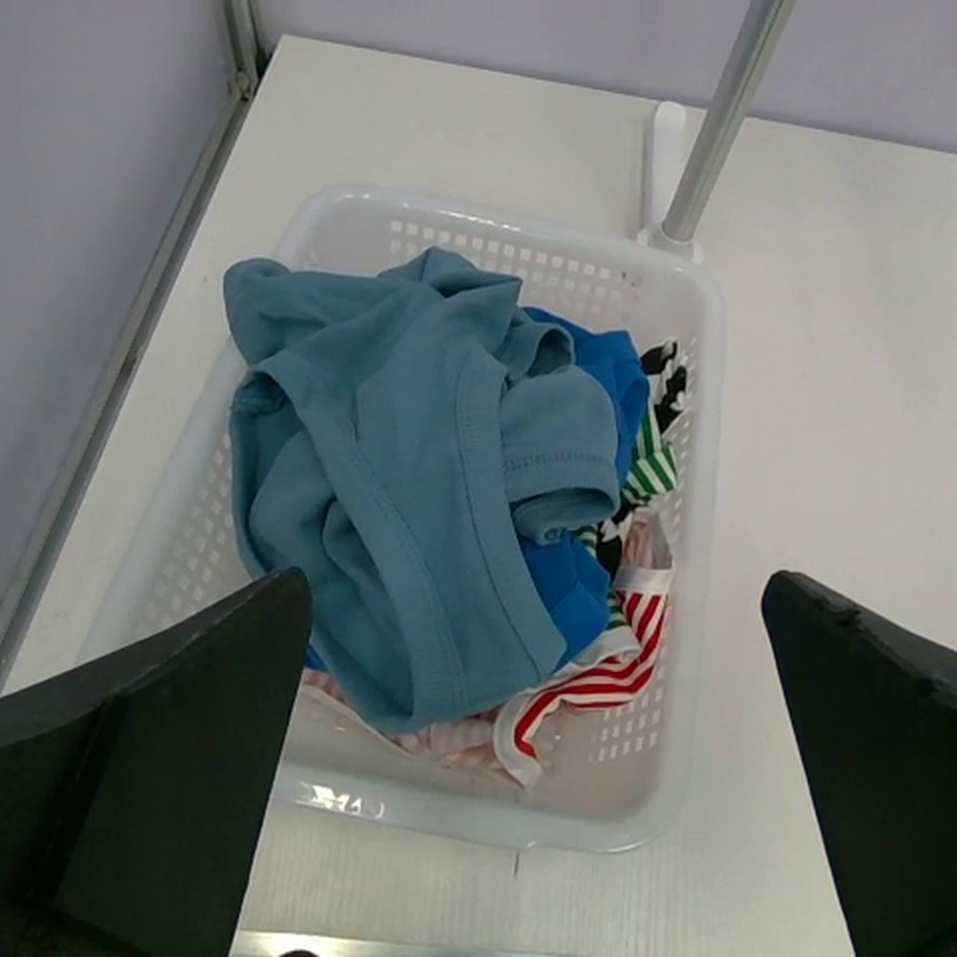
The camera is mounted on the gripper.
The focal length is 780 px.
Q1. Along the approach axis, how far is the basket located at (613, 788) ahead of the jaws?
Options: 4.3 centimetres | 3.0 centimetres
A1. 4.3 centimetres

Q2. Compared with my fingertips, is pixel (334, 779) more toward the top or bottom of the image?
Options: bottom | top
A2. bottom

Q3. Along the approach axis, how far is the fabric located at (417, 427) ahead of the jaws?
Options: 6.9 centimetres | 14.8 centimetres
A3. 14.8 centimetres

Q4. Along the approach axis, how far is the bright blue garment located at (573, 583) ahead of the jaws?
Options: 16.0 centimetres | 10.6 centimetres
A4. 10.6 centimetres

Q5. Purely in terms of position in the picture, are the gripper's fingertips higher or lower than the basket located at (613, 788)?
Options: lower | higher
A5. higher

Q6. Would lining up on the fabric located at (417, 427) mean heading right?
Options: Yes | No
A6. No

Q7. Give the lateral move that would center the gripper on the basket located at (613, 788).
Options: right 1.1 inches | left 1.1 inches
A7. right 1.1 inches

